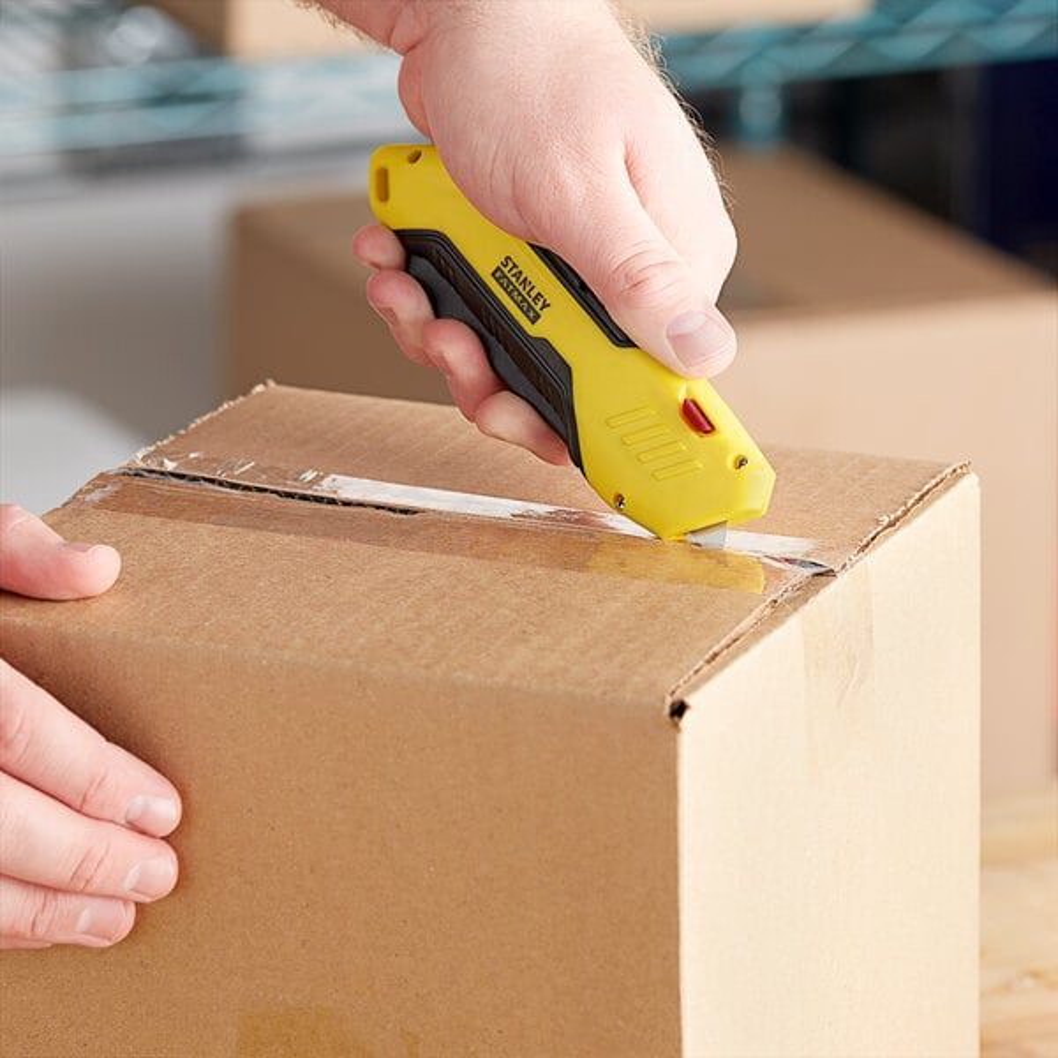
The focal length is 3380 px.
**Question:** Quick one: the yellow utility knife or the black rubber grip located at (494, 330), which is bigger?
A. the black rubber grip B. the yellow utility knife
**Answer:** B.

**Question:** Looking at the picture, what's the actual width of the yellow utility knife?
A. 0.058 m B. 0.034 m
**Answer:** B.

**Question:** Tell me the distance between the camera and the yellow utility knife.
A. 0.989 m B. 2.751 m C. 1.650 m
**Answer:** A.

